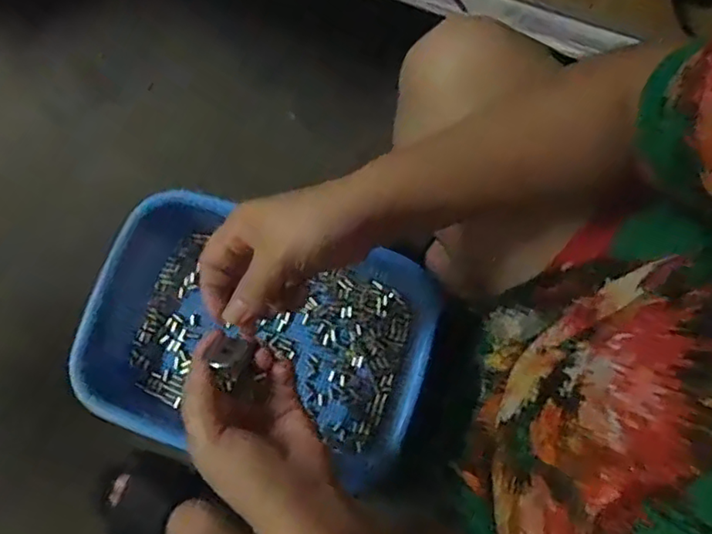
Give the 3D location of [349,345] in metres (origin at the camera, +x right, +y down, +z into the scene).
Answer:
(-0.006, 0.075, 0.562)

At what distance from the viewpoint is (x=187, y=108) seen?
0.97 metres

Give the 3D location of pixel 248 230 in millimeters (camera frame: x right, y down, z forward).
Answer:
(-70, -24, 385)

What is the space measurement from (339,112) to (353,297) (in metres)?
0.47

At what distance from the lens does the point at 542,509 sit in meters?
0.39

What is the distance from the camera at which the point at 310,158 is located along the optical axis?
100.8cm

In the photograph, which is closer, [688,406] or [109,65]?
[688,406]

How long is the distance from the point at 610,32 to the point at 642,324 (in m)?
0.29

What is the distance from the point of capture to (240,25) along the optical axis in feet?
2.87

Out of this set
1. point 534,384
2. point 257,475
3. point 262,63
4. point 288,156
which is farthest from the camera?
point 288,156

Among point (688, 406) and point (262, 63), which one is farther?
point (262, 63)

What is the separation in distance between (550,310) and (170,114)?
733 millimetres

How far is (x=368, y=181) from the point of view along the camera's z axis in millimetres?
371

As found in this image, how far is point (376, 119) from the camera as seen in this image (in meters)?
0.93

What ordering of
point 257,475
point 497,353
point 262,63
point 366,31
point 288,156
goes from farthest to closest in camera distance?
point 288,156 → point 262,63 → point 366,31 → point 497,353 → point 257,475

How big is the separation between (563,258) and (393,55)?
49.8cm

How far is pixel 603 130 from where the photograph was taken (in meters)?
0.40

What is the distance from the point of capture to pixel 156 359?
0.57 metres

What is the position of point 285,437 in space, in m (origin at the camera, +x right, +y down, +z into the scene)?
(-0.047, 0.112, 0.390)

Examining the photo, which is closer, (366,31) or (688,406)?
(688,406)

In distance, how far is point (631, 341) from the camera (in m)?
0.32

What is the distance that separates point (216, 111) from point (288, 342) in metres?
0.55

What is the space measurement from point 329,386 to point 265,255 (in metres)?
0.22
